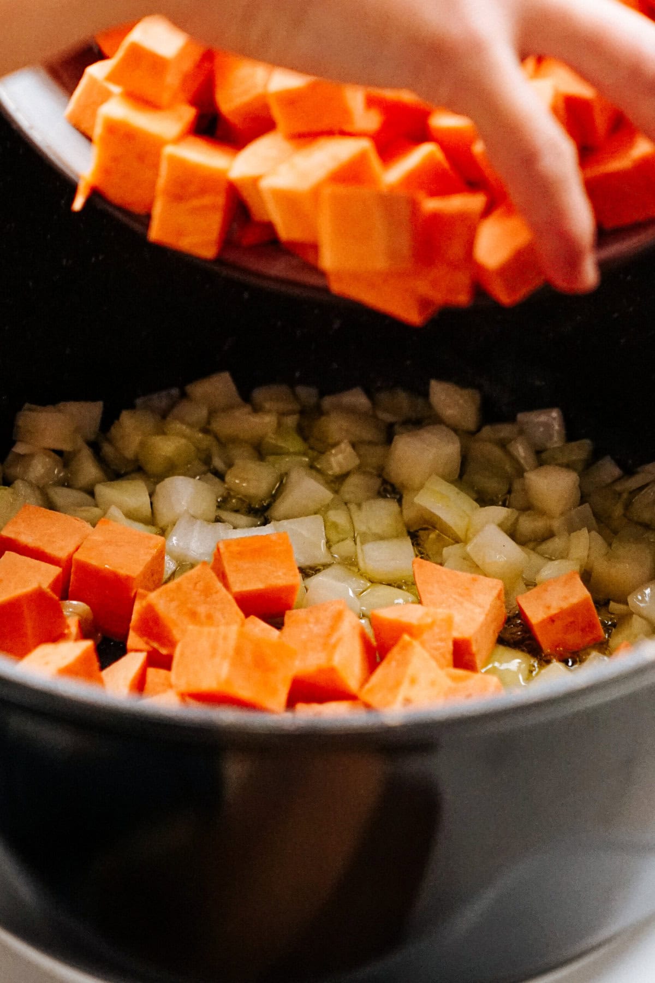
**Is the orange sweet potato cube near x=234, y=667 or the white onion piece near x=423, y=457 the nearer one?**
The orange sweet potato cube

